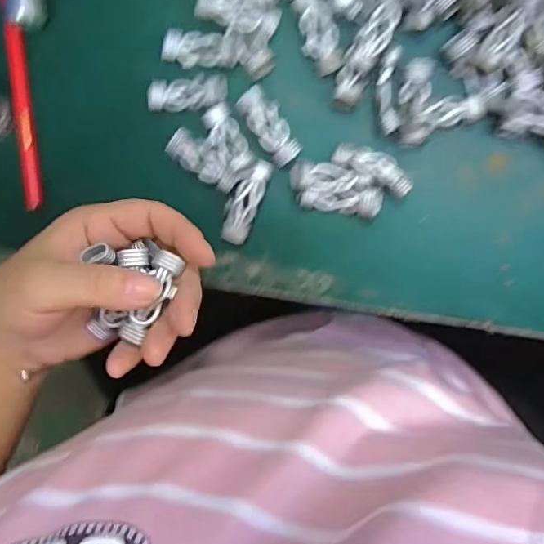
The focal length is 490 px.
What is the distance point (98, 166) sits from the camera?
0.293 metres

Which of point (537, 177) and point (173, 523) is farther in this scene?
point (537, 177)

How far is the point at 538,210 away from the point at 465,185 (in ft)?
0.141

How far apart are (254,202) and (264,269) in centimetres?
4.2

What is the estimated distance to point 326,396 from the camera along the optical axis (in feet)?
0.823

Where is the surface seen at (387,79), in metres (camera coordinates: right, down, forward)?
(0.062, -0.105, 0.260)

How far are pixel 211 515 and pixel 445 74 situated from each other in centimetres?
24.5

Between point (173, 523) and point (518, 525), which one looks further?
point (518, 525)

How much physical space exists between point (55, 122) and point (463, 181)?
9.61 inches

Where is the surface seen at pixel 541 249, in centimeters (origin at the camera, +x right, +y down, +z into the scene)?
(15.2, -1.5, 28.9)

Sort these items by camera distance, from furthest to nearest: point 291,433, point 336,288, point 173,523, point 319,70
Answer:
1. point 336,288
2. point 319,70
3. point 291,433
4. point 173,523

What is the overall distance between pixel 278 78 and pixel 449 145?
0.340ft

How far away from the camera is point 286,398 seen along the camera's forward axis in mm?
247

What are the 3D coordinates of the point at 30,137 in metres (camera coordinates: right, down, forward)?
(-0.149, -0.084, 0.289)

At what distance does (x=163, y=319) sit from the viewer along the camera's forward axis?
235 millimetres

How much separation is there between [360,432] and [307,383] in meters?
0.034

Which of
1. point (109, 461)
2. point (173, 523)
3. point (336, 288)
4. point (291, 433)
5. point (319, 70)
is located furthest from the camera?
point (336, 288)

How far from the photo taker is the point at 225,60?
0.889 feet

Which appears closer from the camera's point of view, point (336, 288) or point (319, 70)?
point (319, 70)

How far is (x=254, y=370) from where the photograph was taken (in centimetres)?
27.6

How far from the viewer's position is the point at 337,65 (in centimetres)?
26.9

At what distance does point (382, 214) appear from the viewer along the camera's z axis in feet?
0.946

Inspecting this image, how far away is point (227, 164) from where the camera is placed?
279 mm
